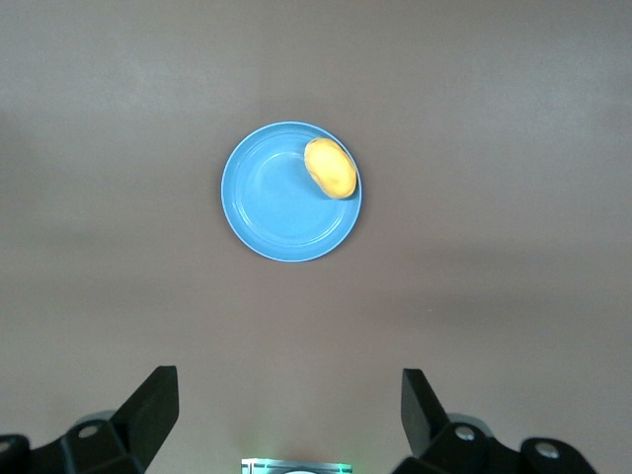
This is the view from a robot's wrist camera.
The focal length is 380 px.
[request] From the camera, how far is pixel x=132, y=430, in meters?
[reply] Around 0.114 meters
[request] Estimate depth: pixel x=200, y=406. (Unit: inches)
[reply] Around 25.1 inches
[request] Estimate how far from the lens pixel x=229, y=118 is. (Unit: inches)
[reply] Around 21.3 inches
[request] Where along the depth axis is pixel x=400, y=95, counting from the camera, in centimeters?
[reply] Around 53.0 centimeters
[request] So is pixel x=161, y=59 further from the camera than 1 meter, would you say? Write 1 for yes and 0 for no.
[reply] 0
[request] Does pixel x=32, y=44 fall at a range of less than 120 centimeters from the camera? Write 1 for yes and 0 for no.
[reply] 1
